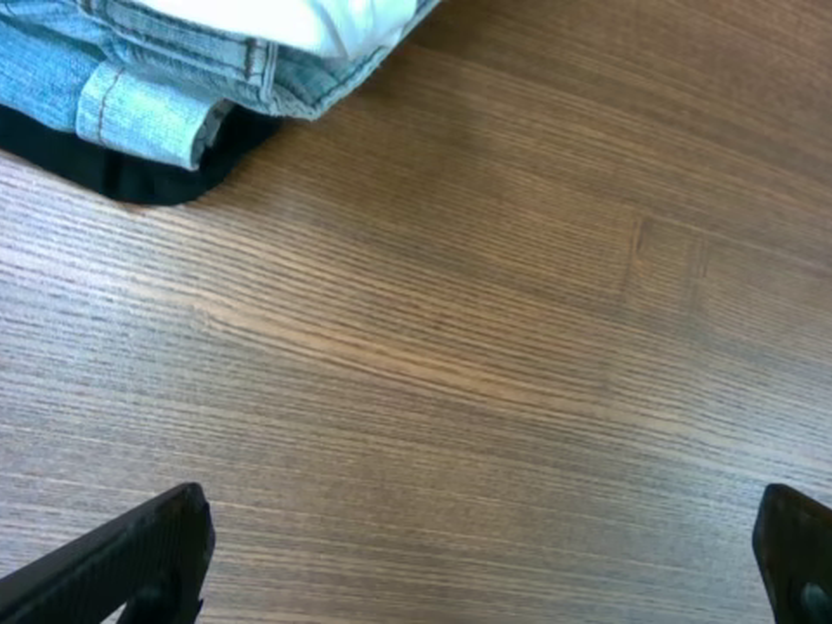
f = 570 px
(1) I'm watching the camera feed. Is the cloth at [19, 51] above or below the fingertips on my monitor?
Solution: above
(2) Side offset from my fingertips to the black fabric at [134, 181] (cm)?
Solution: left by 11.9
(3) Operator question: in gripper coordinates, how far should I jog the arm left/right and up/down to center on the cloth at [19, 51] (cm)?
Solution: left by 13.4, up by 6.9
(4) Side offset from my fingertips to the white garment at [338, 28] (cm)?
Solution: left by 3.2
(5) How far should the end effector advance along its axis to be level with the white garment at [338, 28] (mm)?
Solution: 67
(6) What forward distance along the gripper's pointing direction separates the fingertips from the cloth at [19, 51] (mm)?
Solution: 106
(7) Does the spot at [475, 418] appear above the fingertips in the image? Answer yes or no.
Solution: yes
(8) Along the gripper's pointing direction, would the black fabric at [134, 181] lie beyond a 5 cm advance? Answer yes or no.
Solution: yes
